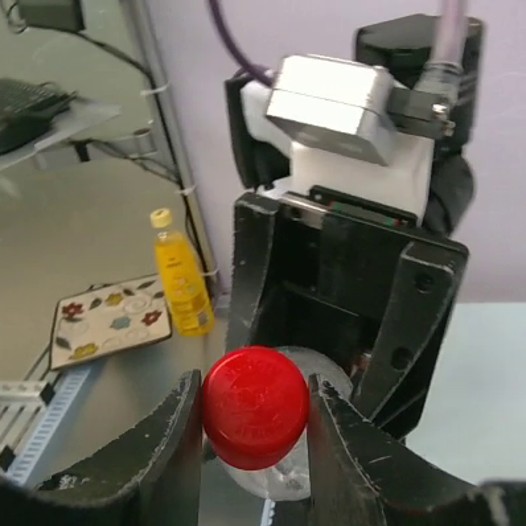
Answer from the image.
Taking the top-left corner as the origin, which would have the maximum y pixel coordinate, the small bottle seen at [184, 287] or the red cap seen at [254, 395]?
the red cap
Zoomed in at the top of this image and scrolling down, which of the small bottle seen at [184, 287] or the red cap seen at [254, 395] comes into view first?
the small bottle
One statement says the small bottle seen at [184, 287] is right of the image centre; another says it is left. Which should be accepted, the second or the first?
the second
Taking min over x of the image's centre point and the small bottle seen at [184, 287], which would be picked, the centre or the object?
the object
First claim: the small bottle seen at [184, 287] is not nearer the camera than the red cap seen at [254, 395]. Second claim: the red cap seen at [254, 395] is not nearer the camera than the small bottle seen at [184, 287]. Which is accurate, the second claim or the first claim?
the first claim
